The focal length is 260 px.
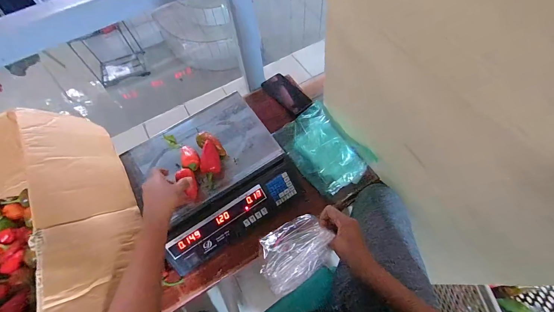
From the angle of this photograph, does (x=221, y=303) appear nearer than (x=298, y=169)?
No

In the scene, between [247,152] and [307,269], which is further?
[247,152]

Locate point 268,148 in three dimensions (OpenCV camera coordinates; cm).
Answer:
(-2.0, -1.7, 60.4)

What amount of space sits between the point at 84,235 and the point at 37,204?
91mm

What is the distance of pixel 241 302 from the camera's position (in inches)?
36.26

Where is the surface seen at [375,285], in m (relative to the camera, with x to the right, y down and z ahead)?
(0.159, 0.209, 0.424)

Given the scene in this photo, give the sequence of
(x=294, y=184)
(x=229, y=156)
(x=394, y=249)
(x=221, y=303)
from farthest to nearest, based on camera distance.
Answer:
(x=221, y=303), (x=294, y=184), (x=229, y=156), (x=394, y=249)

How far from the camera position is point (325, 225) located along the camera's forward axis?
1.621ft

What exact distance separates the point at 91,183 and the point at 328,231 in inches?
17.80

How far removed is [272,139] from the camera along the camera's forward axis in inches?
24.10

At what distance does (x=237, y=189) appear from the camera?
1.940ft

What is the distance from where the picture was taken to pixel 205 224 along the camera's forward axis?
1.884ft

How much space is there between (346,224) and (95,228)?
0.433 meters

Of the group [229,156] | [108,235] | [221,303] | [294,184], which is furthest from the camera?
[221,303]

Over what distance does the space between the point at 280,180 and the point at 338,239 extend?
0.647ft

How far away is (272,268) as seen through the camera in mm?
447

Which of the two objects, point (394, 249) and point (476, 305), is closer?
point (394, 249)

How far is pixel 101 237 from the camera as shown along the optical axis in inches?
17.10

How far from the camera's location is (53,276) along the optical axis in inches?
14.13

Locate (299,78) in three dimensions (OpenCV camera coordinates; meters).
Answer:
(0.112, -0.380, 1.277)

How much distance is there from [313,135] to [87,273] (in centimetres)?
54.8

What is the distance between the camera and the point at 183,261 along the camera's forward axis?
57.0cm

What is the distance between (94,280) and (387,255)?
20.03 inches
